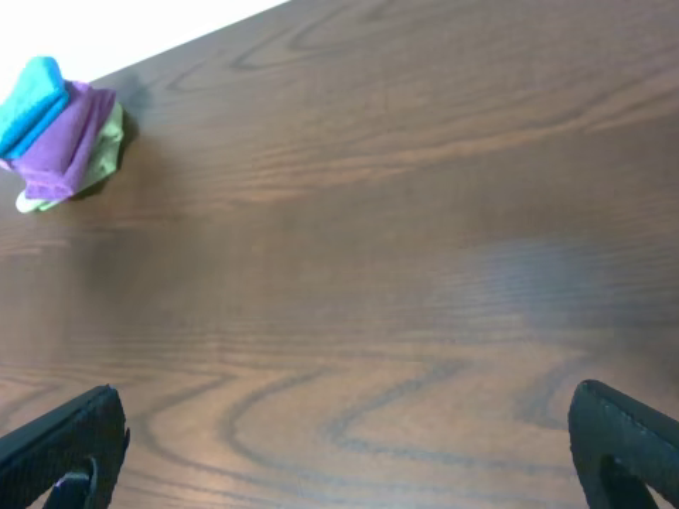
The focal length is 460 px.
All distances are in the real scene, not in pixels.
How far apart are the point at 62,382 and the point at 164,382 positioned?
0.141 meters

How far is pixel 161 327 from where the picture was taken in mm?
454

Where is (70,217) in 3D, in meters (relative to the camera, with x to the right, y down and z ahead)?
(-0.365, -0.051, 0.617)

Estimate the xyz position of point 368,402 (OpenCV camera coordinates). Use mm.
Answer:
(21, 108, 335)

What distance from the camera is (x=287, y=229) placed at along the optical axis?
44.4cm

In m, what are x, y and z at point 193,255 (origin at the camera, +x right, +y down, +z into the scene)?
(-0.154, 0.001, 0.483)

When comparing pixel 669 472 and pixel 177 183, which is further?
pixel 177 183

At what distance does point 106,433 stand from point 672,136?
397 millimetres

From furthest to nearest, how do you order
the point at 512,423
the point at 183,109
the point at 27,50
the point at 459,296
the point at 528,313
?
the point at 27,50, the point at 183,109, the point at 459,296, the point at 528,313, the point at 512,423

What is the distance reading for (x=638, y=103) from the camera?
0.354m

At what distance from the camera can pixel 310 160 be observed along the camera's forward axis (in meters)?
0.475

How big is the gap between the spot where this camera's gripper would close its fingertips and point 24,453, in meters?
0.054

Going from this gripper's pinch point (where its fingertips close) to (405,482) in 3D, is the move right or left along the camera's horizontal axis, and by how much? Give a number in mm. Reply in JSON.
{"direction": "right", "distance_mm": 44}

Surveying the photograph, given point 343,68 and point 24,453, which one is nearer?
point 24,453

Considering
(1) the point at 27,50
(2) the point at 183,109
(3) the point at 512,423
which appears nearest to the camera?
(3) the point at 512,423

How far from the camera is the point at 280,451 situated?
34.6cm

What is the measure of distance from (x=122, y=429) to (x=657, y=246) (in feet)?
1.092

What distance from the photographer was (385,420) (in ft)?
1.066

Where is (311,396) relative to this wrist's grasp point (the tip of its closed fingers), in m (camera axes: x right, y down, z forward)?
(-0.021, 0.076, 0.261)

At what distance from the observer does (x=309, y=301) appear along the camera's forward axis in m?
0.397

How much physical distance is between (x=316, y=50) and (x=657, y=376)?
48.5 cm

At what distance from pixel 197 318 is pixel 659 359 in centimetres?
36.8

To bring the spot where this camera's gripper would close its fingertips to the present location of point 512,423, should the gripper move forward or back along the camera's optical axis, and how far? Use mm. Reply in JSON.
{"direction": "forward", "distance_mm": 197}

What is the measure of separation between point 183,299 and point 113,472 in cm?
38.2

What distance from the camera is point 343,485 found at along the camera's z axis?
1.040ft

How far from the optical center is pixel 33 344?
525mm

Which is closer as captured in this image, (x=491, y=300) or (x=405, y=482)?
(x=405, y=482)
